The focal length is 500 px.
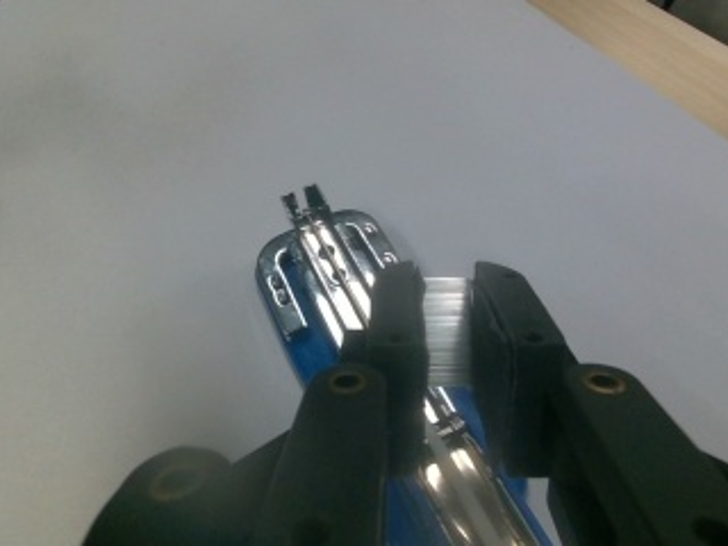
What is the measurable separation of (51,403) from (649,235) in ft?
0.834

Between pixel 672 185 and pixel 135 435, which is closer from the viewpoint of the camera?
pixel 135 435

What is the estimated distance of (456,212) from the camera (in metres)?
0.228

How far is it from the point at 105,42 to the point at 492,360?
0.373 m

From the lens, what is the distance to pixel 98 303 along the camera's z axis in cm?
22.2

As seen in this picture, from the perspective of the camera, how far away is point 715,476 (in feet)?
0.167

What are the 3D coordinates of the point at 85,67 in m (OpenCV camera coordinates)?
(-0.180, -0.134, 0.332)

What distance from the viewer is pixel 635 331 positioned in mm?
184

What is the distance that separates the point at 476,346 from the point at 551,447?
23 mm

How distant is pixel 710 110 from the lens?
0.278m

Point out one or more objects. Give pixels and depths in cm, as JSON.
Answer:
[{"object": "small silvery strip", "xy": [444, 326], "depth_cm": 9.3}, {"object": "opened blue stapler", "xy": [319, 274], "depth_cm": 18.2}]

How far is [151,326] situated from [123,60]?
21.2 centimetres

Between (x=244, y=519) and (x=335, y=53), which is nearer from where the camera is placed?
(x=244, y=519)

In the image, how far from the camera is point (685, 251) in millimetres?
201

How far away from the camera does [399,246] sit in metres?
0.221

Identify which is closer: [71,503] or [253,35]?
[71,503]

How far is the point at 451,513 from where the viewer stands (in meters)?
0.129

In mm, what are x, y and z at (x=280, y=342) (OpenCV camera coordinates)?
(-33, 28, 200)
